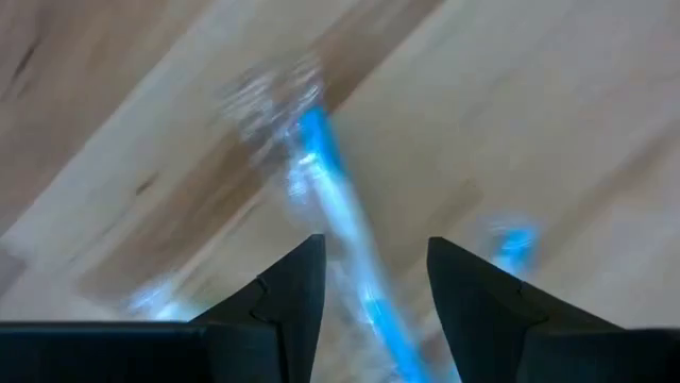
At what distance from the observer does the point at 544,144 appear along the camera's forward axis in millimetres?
126

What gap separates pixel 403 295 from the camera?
0.13 meters

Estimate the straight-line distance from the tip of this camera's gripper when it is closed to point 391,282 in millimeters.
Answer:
26

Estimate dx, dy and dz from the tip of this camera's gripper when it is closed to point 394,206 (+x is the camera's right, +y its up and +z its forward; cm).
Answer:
(0.8, 1.5, 1.2)

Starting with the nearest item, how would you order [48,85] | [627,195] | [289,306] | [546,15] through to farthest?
1. [289,306]
2. [48,85]
3. [546,15]
4. [627,195]

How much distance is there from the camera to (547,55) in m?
0.12

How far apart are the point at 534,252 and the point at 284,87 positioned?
0.12 metres

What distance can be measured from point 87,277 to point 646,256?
22.0cm

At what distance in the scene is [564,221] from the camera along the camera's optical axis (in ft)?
0.45

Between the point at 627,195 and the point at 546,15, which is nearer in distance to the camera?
the point at 546,15

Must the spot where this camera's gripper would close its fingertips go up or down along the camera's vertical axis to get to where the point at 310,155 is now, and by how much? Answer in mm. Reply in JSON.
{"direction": "up", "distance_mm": 31}

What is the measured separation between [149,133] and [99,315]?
0.06 m

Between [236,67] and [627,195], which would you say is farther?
[627,195]

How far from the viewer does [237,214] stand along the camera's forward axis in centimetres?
11.1

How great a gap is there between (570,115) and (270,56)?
0.11 metres

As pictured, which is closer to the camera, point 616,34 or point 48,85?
point 48,85

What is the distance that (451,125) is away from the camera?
11.7cm

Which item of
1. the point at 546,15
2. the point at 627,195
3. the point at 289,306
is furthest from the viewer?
the point at 627,195

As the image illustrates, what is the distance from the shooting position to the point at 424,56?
0.357ft

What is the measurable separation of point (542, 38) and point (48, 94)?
151mm

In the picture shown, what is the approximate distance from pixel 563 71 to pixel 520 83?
0.02m

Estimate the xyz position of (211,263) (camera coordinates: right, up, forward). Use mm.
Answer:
(-43, -23, 114)

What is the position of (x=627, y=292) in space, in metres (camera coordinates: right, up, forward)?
(0.130, -0.044, 0.155)

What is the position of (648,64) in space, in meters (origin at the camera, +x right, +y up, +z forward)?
(0.112, 0.048, 0.125)

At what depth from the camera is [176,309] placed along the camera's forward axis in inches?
4.57

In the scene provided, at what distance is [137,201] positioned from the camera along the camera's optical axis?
10.4cm

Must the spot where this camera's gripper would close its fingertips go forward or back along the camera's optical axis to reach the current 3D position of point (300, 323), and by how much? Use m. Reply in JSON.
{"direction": "back", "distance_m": 0.037}
